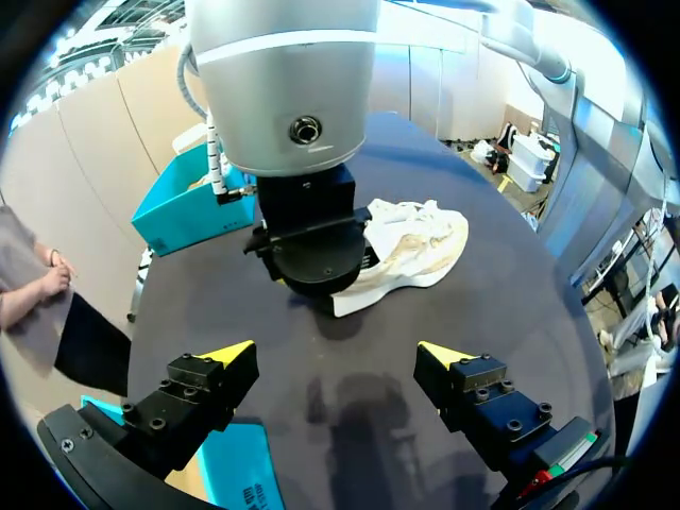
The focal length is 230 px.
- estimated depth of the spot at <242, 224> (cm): 47.8
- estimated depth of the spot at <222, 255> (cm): 44.0
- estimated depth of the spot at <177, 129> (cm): 165.1
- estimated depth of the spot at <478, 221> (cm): 42.0
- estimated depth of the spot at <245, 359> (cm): 9.1
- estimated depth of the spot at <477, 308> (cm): 30.6
